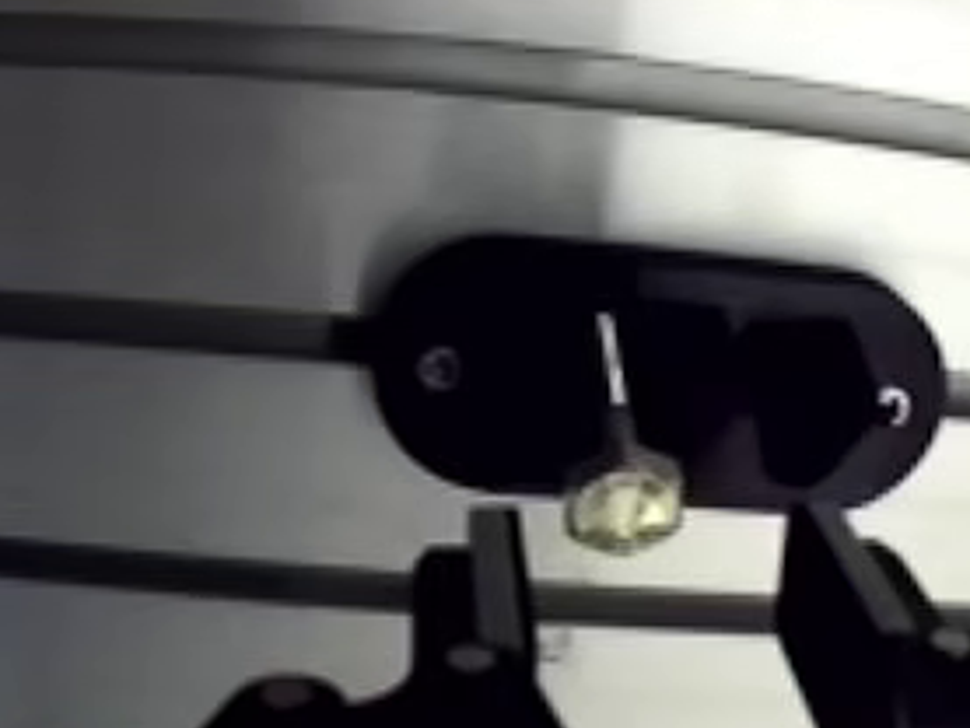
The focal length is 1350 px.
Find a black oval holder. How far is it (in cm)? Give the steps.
Pixel: (782, 358)
Edges: (370, 354), (946, 400)
Apparent span = √((946 − 370)² + (400 − 354)²) = 578 px
Real span ≈ 10.5 cm
Depth = focal length × real span / apparent span = 1350 × 10.5 / 578 = 24.5 cm
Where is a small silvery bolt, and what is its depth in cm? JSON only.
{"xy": [628, 484], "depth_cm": 19.3}
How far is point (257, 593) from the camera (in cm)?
26.0
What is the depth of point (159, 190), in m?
0.23
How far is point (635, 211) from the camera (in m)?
0.23
